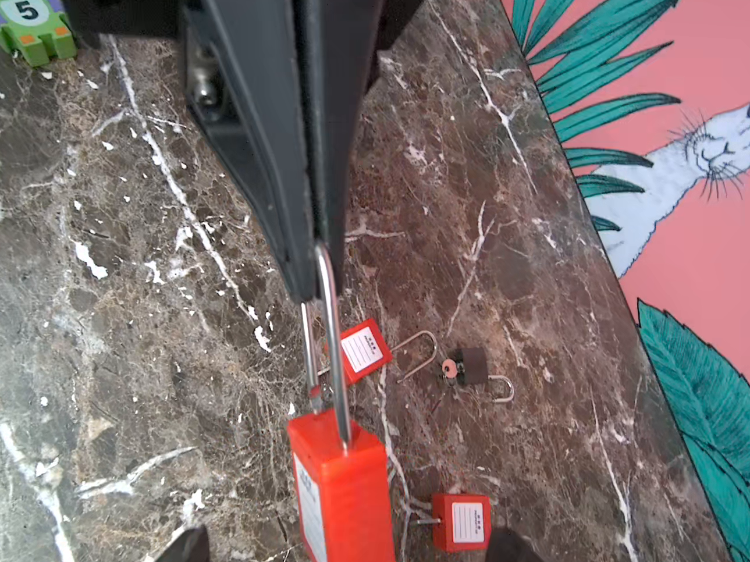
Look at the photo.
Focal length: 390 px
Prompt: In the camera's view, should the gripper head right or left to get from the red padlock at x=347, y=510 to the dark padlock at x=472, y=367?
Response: right

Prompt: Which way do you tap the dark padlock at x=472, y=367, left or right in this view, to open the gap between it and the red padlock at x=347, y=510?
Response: right

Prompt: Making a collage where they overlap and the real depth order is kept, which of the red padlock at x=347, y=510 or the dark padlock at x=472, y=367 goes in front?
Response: the red padlock

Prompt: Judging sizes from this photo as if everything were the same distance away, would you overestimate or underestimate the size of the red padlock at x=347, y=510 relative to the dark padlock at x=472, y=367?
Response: overestimate

